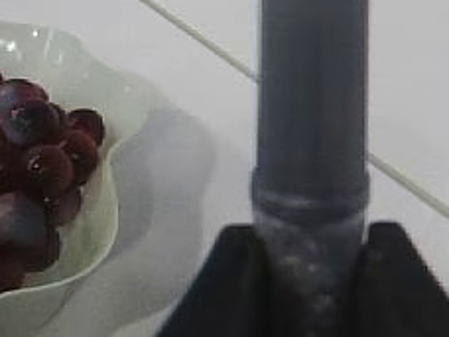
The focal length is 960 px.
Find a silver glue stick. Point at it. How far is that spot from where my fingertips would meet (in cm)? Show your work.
Where the fingertips would meet: pixel (306, 253), depth ≈ 12.1 cm
Silver glue stick: pixel (312, 148), depth ≈ 10.3 cm
Ahead = object depth − fingertip depth = 10.3 − 12.1 = -1.8 cm
Right of the fingertips ≈ 0.1 cm
Down from the fingertips ≈ -1.5 cm
Total distance = √(ahead² + right² + down²) = √((-1.8)² + 0.1² + (-1.5)²) = 2.3 cm
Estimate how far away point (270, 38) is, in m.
0.10
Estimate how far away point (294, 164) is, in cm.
10.3
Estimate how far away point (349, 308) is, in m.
0.11
